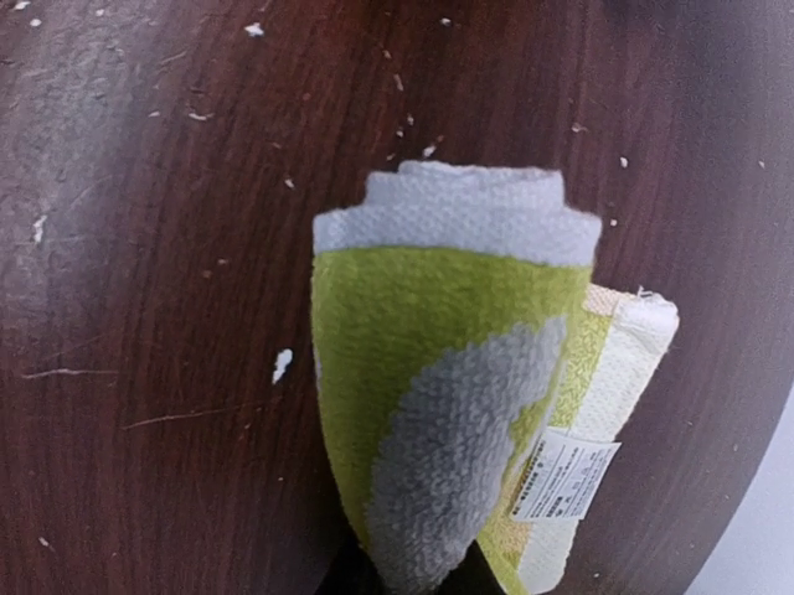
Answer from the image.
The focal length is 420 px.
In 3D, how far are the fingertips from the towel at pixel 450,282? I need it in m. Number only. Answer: 0.07
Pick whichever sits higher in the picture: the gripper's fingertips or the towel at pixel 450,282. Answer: the towel at pixel 450,282
